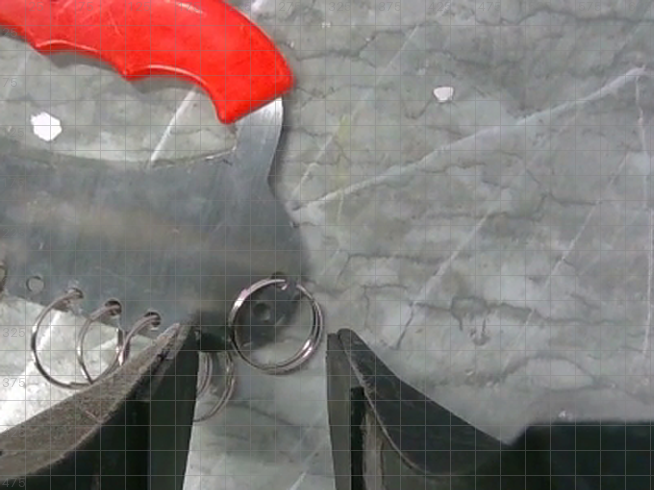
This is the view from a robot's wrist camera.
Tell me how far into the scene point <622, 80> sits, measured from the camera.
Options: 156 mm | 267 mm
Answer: 156 mm
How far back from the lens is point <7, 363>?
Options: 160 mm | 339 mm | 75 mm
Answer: 160 mm
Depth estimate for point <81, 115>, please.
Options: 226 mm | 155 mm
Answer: 155 mm
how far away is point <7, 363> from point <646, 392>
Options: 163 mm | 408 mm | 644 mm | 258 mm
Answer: 163 mm
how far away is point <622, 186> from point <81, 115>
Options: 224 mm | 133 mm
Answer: 133 mm
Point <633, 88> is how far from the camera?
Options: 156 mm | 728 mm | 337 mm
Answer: 156 mm
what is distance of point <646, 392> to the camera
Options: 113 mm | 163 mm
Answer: 163 mm
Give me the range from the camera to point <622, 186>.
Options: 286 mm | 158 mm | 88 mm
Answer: 158 mm
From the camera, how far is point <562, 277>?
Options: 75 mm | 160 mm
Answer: 160 mm
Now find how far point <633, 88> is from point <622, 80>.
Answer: 3 mm
